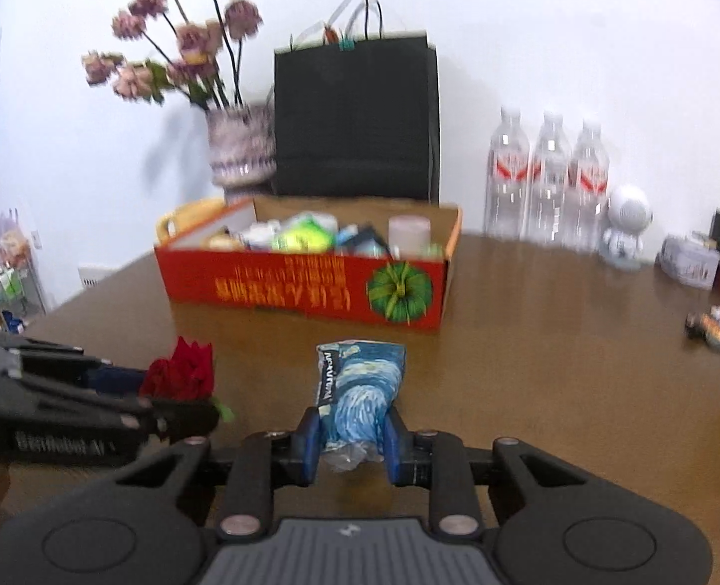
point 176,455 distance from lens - 7.4 centimetres
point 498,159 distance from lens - 51.2 centimetres
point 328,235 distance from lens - 44.1 centimetres
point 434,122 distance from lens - 50.0 centimetres
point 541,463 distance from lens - 7.4 centimetres
